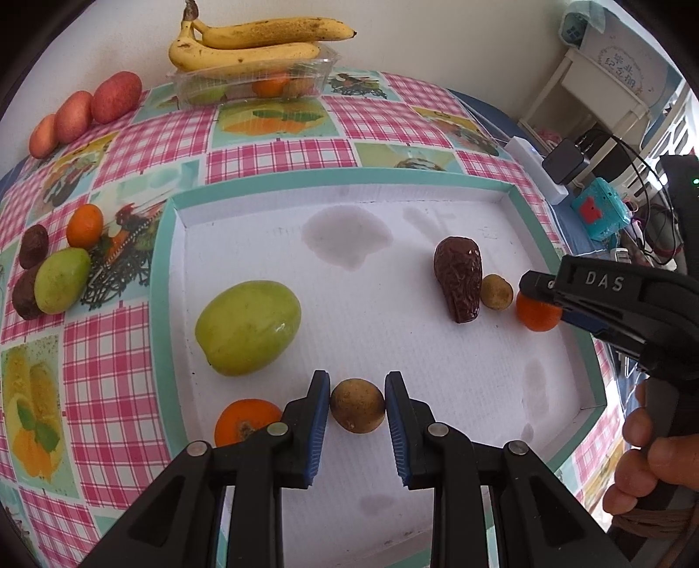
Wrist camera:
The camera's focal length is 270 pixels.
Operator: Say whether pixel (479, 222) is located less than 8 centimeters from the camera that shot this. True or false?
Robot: false
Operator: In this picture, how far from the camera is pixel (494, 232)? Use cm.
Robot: Around 20.4 centimeters.
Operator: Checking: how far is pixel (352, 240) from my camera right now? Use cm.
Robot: It's about 16.4 centimeters away.
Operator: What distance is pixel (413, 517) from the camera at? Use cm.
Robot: Depth: 11.1 centimeters.
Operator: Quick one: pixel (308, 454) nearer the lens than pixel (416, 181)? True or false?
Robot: true
